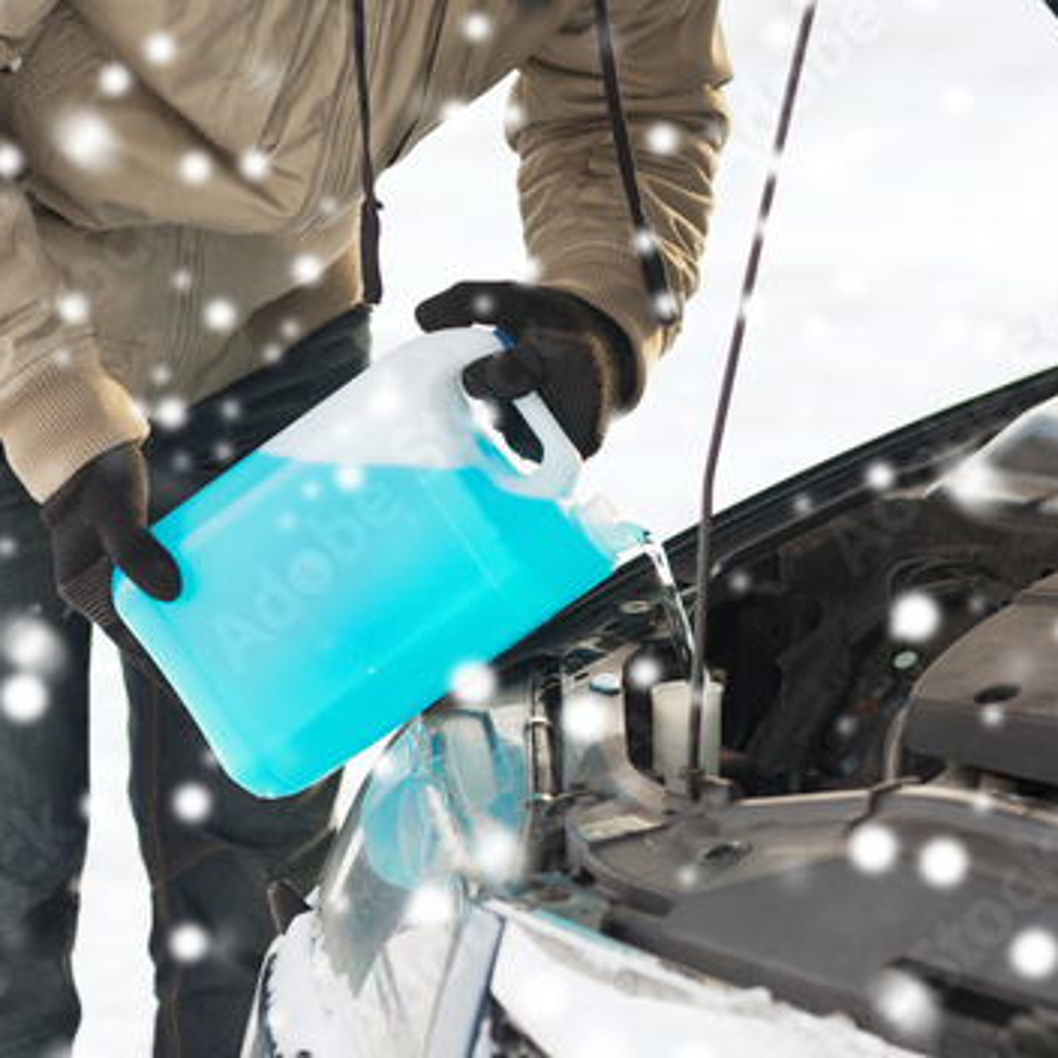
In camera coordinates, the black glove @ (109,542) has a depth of 4.7 feet.
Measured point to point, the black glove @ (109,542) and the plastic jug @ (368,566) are 0.5 feet apart.
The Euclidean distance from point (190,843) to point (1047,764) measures 2.5 feet.
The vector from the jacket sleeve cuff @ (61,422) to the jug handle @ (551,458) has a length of 1.0 feet.
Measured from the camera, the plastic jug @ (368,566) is 4.6 feet away.
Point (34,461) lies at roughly 4.8 feet from the camera.
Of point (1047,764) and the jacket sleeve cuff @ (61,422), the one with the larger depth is the jacket sleeve cuff @ (61,422).
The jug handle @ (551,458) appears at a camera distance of 4.6 feet.
